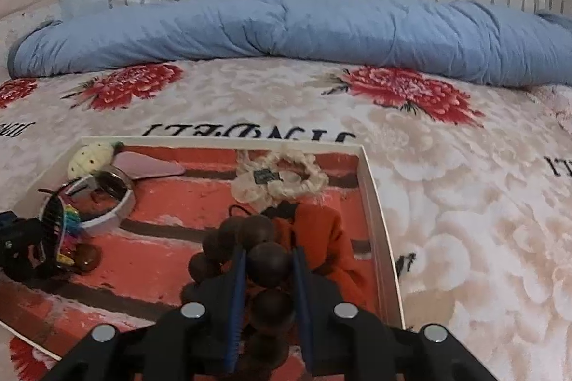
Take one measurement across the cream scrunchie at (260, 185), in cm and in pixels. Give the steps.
Actual size ≈ 8.3 cm
Opposite edges: (232, 182), (327, 176)
Size in the image = sqrt((327 - 232)^2 + (182 - 176)^2) = 95 px
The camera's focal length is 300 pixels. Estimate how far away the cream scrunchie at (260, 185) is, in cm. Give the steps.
Depth = focal length * actual size / size in the image = 300 * 8.3 / 95 = 26.2 cm
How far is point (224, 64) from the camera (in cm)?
61.3
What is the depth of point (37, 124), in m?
0.448
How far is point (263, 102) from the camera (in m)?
0.433
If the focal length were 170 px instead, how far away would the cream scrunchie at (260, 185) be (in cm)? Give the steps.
Depth = focal length * actual size / size in the image = 170 * 8.3 / 95 = 14.9 cm
